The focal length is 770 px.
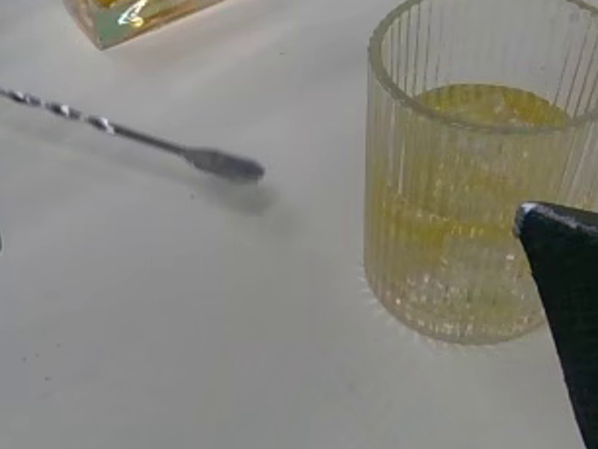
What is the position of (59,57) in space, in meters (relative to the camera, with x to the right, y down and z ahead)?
(-0.120, -0.084, 0.369)

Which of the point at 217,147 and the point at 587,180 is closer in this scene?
the point at 587,180

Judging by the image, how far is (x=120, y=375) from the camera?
0.822 ft

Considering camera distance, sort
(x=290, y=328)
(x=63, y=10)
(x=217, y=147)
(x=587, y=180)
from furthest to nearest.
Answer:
1. (x=63, y=10)
2. (x=217, y=147)
3. (x=290, y=328)
4. (x=587, y=180)

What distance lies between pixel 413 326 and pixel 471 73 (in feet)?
0.279

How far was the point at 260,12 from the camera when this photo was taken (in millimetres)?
389

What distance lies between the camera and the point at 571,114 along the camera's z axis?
0.238m

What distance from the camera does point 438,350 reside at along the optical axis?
0.848 feet

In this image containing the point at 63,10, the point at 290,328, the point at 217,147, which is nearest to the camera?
the point at 290,328

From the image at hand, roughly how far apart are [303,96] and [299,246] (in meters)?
0.086

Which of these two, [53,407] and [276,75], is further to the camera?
[276,75]

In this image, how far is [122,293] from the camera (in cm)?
27.3

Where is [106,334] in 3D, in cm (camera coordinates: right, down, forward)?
(-6.7, 3.8, 26.1)

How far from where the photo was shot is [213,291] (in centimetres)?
27.3

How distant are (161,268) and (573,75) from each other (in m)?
0.150

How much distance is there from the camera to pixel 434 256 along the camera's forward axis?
9.32 inches

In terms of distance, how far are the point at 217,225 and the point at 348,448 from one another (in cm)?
9.9

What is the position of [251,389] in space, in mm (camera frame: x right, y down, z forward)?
(-16, 53, 248)

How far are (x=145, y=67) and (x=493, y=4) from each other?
18.0 centimetres

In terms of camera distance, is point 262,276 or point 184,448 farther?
point 262,276

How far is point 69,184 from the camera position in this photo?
30.8cm

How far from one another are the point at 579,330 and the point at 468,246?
0.430 feet

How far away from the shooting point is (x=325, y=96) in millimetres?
342
